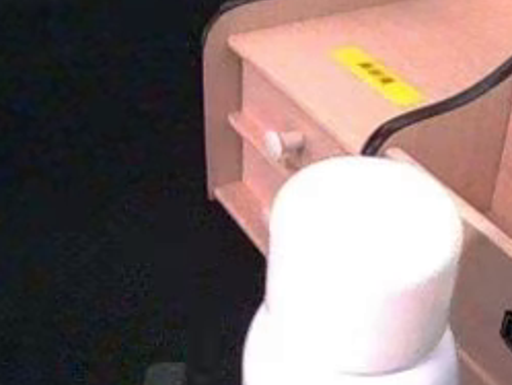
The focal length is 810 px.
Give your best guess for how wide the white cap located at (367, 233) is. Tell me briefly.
The physical width of the white cap located at (367, 233) comes out to 3.3cm.
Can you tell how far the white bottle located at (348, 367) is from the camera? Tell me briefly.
From the lens, the white bottle located at (348, 367) is about 14.6cm away.
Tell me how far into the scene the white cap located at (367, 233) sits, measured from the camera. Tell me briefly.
In this image, the depth of the white cap located at (367, 233) is roughly 14.3cm.
